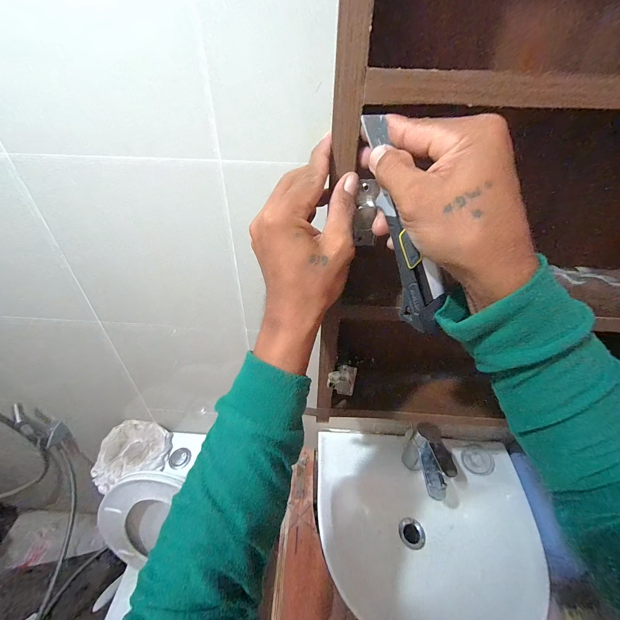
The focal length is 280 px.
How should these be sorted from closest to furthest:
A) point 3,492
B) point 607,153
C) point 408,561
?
point 607,153 → point 408,561 → point 3,492

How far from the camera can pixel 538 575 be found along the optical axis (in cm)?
53.6

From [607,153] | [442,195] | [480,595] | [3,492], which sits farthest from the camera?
[3,492]

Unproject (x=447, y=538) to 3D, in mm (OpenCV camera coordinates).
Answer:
(317, 524, 645)

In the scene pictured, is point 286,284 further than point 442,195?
Yes

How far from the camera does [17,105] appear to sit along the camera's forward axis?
0.653m

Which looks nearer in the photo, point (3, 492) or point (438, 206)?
point (438, 206)

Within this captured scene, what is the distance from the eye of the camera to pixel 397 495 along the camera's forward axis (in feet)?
2.355

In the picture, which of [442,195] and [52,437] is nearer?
[442,195]

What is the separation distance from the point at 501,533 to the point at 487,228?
0.767m

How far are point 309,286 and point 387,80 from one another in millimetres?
163

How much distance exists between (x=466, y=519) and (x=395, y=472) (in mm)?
175

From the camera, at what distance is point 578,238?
446 millimetres

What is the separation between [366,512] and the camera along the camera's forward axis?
68.9cm

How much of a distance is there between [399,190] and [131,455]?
887mm

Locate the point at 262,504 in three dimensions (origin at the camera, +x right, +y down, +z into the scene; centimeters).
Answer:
(-3.6, 14.6, 21.1)

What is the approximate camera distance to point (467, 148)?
0.172 m

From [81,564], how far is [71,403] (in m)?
0.621

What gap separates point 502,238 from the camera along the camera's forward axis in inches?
6.71

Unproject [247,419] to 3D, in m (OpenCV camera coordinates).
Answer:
(-0.048, 0.084, 0.217)

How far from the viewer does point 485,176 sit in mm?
166

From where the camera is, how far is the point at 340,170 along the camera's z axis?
247 millimetres

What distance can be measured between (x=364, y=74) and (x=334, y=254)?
0.133 meters
